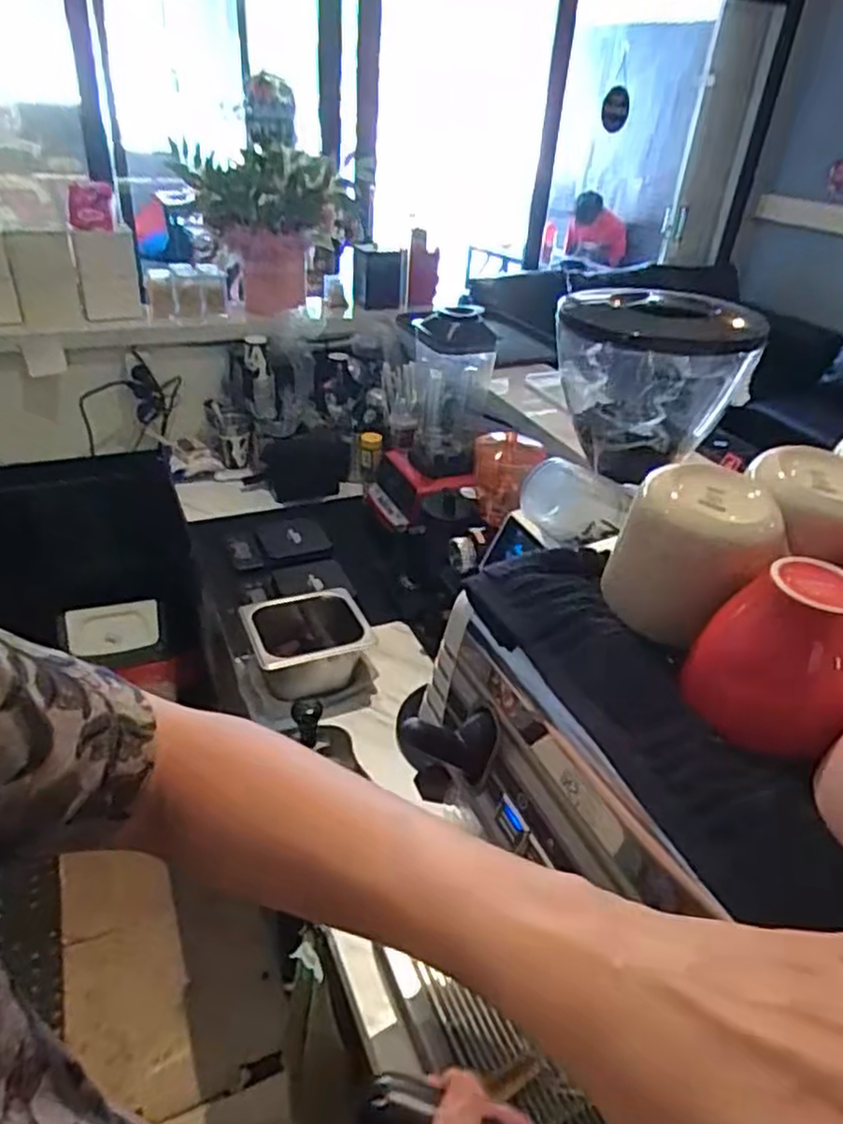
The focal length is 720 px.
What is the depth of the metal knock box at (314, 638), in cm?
110.9
